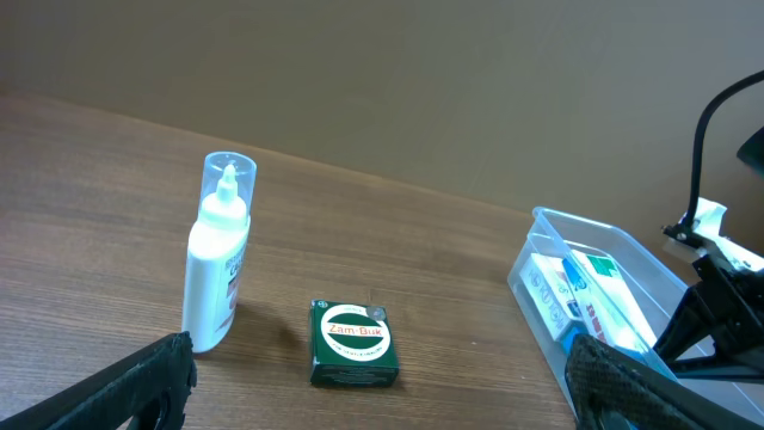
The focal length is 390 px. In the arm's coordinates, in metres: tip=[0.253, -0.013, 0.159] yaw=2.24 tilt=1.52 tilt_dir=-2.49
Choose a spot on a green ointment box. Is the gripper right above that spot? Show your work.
Green ointment box: at (353, 357)
Where the gripper would land: below the picture
Offset right in the picture ≈ 0.025 m
Offset up in the picture ≈ 0.128 m
Picture right, in the arm's axes = (cos(yaw), sin(yaw)) = (cos(2.24), sin(2.24)) = (-0.620, 0.784)
Picture up, in the arm's axes = (-sin(yaw), cos(yaw)) = (-0.784, -0.620)
Move = offset right × picture right + offset up × picture up = 0.025 × (-0.620, 0.784) + 0.128 × (-0.784, -0.620) = (-0.116, -0.060) m
New position = tip + move = (0.253, -0.013) + (-0.116, -0.060) = (0.137, -0.073) m
Length of the move = √((-0.116)² + (-0.060)²) = 0.131 m
Lined up (within 0.02 m)? 0.131 ≥ 0.02, so no
